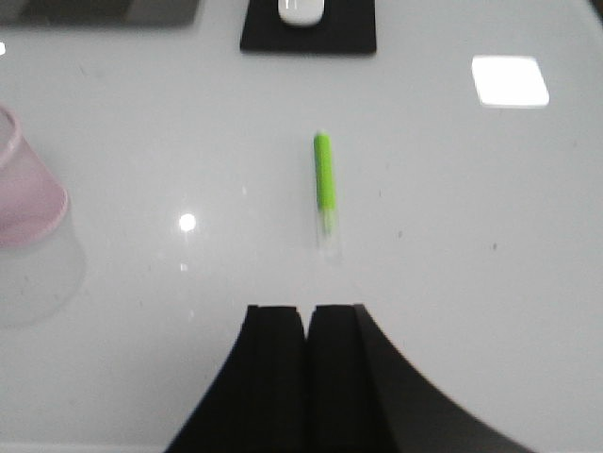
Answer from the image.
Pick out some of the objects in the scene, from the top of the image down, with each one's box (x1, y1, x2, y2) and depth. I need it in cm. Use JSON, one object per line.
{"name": "black mouse pad", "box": [240, 0, 377, 55], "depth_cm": 57.5}
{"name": "pink cup", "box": [0, 106, 68, 247], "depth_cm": 38.6}
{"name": "green pen", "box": [314, 131, 340, 256], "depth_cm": 40.7}

